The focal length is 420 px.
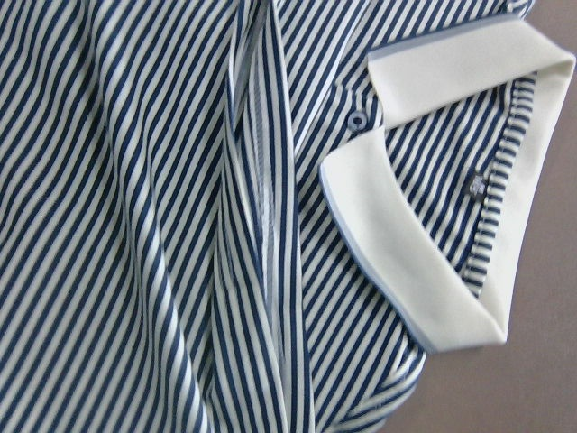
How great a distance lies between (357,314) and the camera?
0.700 feet

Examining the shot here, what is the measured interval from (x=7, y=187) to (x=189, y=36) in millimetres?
118

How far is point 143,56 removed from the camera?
0.710 feet

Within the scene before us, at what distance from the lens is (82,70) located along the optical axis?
21.2cm

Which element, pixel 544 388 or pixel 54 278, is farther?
pixel 544 388

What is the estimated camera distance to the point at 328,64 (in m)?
0.228

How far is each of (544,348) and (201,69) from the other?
9.32 inches

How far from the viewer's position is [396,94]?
22.7cm

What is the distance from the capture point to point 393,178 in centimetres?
22.0

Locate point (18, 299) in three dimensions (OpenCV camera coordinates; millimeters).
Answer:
(-125, 39, 191)

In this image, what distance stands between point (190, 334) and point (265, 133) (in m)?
0.106

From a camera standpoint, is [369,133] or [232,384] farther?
[369,133]

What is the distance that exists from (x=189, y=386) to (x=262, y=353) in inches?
1.47

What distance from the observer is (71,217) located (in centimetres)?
20.2

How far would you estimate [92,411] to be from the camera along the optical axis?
0.188 metres

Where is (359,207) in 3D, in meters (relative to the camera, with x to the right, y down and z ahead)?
(0.036, -0.004, 0.214)

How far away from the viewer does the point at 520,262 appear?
230 millimetres

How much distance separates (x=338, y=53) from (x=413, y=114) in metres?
0.053

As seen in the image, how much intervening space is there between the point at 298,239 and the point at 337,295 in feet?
0.115

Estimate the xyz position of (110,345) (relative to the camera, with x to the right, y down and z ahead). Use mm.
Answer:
(-83, 60, 192)
